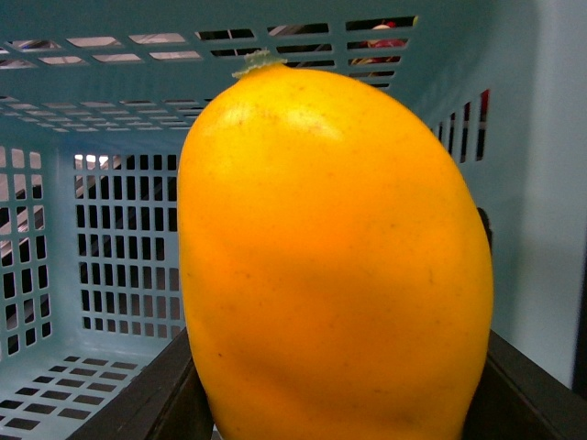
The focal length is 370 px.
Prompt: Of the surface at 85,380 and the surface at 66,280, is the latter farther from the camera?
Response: yes

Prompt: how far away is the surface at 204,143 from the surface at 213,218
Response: 1.4 centimeters

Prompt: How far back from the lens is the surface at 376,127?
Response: 6.1 centimeters

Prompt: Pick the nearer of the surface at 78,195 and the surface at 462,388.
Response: the surface at 462,388

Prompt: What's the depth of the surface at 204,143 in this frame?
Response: 6.5 centimeters

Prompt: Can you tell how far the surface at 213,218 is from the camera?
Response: 6.2 centimeters

